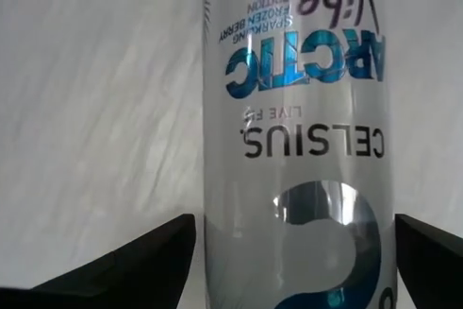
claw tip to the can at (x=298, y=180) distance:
4 cm
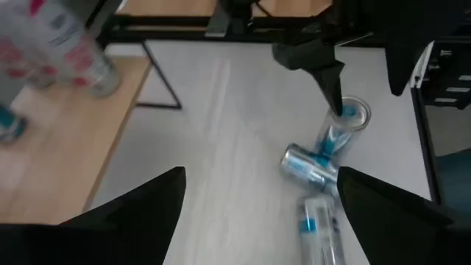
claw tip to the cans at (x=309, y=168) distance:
28 cm
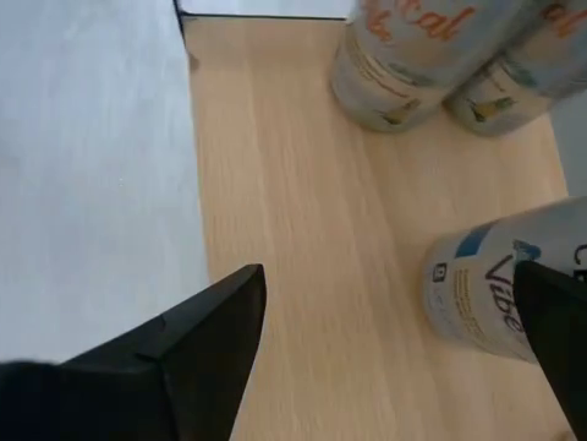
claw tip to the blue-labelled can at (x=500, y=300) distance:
4 cm
